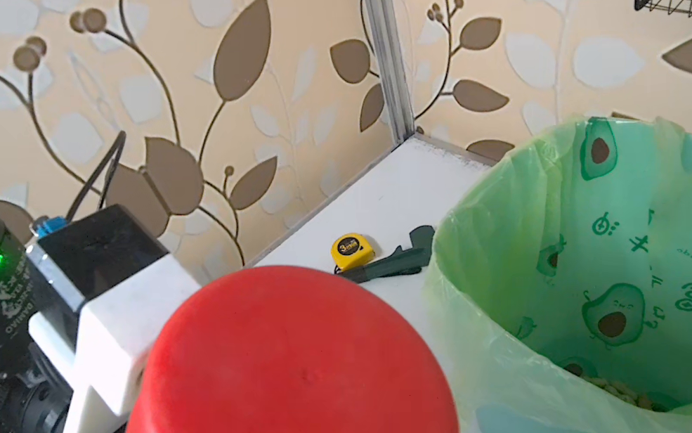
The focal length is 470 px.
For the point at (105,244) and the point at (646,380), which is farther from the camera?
The point at (646,380) is more distant.

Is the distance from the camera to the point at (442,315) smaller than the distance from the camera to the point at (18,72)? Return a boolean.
true

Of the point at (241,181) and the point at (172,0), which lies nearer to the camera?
The point at (172,0) is in front.

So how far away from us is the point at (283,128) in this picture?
Roughly 81.9 centimeters.

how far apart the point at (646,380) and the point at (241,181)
My estimate is 60.2 centimeters.

